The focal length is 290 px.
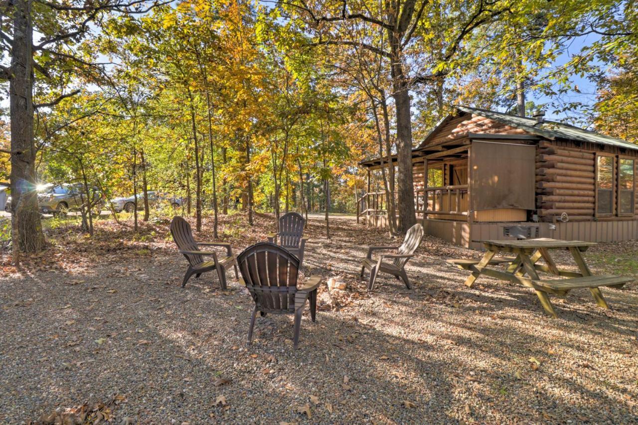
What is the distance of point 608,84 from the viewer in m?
10.5

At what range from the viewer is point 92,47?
7.63m

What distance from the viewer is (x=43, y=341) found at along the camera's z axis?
297 cm

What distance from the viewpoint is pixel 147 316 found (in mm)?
3607

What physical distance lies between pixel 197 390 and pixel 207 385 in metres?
0.08

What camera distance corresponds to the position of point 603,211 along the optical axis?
10.4 meters

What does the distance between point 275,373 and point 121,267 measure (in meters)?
4.94

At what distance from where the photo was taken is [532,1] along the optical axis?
5.47 m

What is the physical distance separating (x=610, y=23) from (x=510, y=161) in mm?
4000

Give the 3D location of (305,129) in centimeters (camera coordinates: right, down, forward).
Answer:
(-40, -239, 835)

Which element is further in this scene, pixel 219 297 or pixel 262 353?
pixel 219 297

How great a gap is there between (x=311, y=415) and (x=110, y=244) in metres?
7.86

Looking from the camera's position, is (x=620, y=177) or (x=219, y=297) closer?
(x=219, y=297)

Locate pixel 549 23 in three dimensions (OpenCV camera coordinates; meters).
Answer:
(4.22, -3.47, 5.29)

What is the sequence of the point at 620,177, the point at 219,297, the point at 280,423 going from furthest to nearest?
1. the point at 620,177
2. the point at 219,297
3. the point at 280,423

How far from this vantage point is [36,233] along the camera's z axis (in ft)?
21.4

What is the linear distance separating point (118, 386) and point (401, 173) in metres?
8.92

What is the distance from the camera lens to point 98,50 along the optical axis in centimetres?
764

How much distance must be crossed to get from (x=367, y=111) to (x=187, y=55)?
6.25m

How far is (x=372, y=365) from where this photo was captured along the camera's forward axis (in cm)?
261

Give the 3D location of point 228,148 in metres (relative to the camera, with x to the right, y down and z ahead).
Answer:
(-3.78, -2.69, 12.08)

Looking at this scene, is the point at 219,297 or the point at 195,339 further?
the point at 219,297

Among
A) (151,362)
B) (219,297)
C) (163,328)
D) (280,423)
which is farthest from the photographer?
(219,297)
